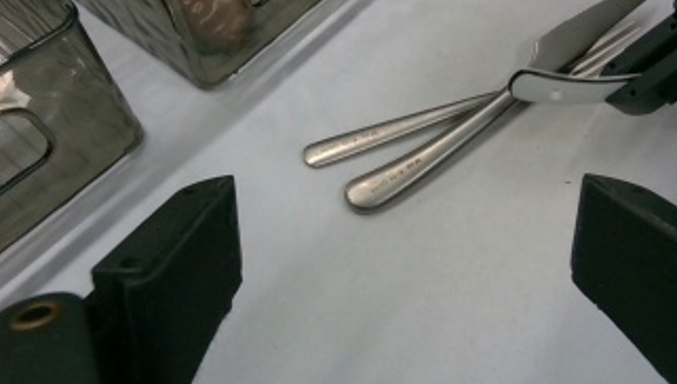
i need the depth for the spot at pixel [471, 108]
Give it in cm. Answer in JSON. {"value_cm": 23.5}
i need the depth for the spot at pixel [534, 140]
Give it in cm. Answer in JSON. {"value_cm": 23.1}
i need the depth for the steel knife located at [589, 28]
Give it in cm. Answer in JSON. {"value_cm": 24.3}
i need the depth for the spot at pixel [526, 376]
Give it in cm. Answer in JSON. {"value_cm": 18.2}
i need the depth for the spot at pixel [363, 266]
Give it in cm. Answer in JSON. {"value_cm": 20.2}
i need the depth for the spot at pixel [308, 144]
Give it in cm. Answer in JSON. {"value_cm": 22.8}
